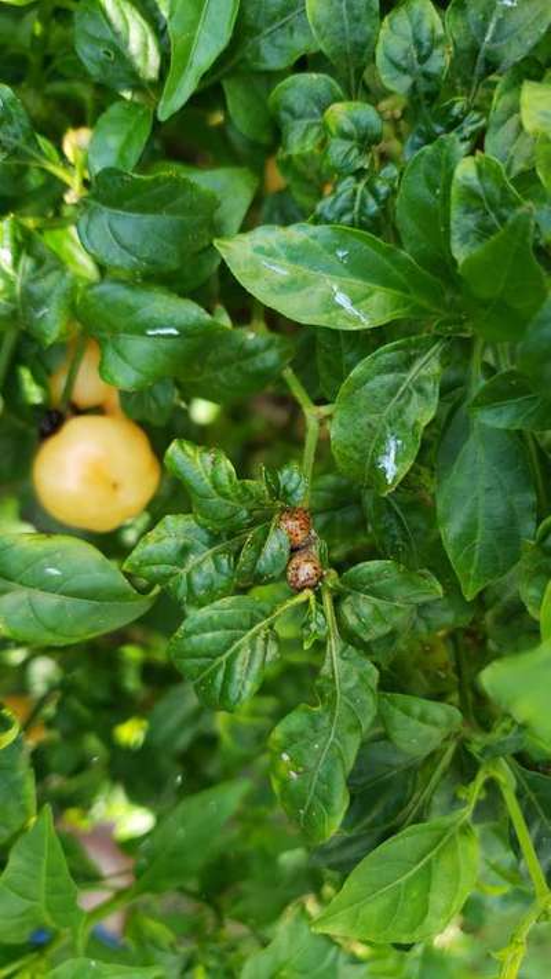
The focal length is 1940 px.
In real life, the green leaf at pixel 329,277 is about 0.044 m long.
A grasp on the green leaf at pixel 329,277 requires a jaw opening of about 0.019 m.
The pale yellow round fruit at pixel 95,472 measures 0.027 m across.
Straight-line distance, the green leaf at pixel 329,277 to the pale yellow round fruit at pixel 95,472: 0.094 m.
